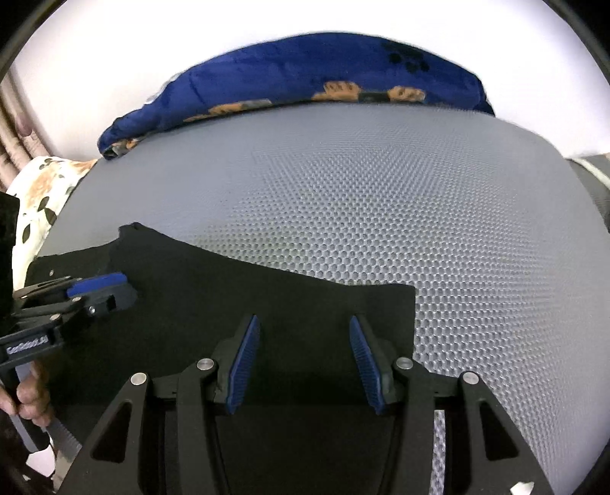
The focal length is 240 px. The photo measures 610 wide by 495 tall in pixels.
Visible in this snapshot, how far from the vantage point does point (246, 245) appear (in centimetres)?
18.6

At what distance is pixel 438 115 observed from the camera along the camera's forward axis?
0.837 ft

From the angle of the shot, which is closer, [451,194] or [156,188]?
[451,194]

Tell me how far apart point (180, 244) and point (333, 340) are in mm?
151

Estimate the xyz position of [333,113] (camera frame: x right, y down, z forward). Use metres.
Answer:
(0.042, -0.204, 0.281)

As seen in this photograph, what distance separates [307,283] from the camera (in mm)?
149

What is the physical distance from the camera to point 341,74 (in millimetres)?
252

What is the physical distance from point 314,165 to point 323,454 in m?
0.239

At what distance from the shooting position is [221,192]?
0.747 feet

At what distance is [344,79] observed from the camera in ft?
0.843

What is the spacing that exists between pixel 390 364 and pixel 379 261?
0.094 metres

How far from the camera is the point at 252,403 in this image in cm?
11.7

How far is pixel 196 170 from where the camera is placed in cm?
26.3

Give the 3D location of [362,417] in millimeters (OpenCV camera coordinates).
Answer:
(33, 89, 107)

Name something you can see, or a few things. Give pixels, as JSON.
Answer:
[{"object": "grey mesh mattress", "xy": [420, 213]}]

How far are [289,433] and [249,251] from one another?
13.4cm

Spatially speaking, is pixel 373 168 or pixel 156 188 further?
pixel 156 188

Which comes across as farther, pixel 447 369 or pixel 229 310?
pixel 229 310
